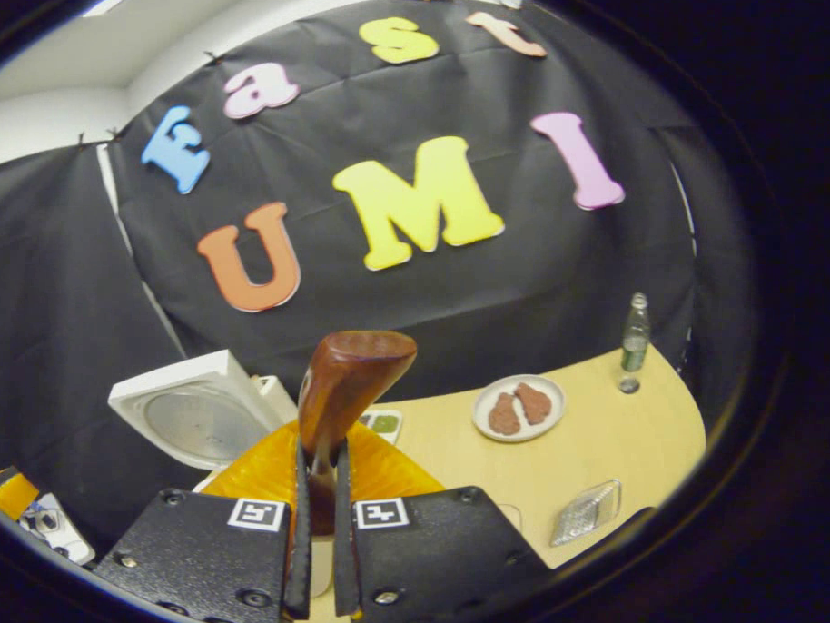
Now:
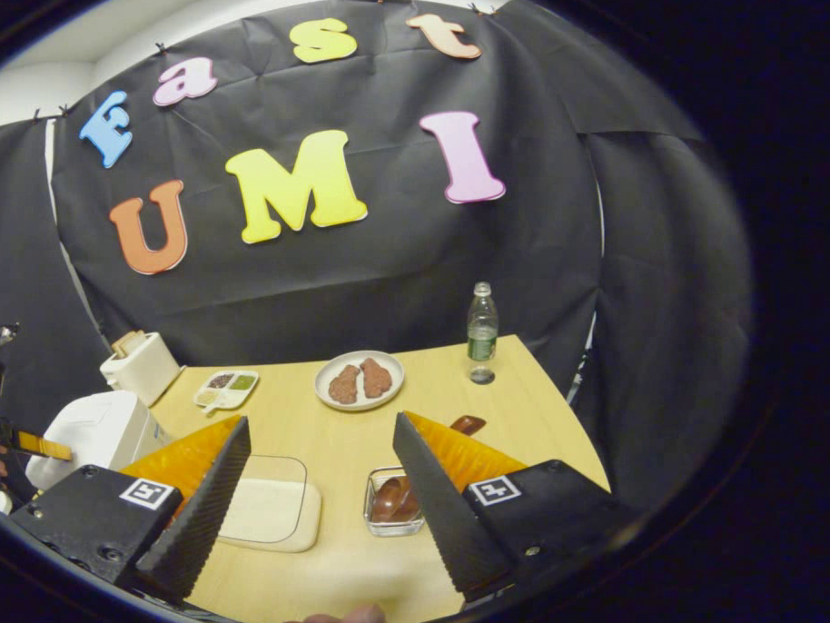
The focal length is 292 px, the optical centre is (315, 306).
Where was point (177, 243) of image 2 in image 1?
[287, 275]
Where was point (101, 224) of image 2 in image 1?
[188, 259]
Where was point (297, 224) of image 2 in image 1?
[429, 245]
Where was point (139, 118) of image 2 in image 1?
[212, 134]
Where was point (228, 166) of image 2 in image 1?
[336, 182]
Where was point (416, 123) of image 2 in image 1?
[527, 125]
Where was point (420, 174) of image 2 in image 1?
[547, 181]
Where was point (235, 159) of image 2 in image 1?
[344, 174]
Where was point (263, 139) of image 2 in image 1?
[371, 149]
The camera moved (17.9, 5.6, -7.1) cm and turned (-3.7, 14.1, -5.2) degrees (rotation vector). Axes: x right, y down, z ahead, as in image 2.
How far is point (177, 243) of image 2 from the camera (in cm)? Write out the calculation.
In image 1: (287, 275)
Lens distortion: too large to triangulate
Estimated depth ≈ 80.1 cm
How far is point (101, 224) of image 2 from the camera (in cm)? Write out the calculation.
In image 1: (188, 259)
Lens distortion: too large to triangulate
Estimated depth ≈ 76.8 cm
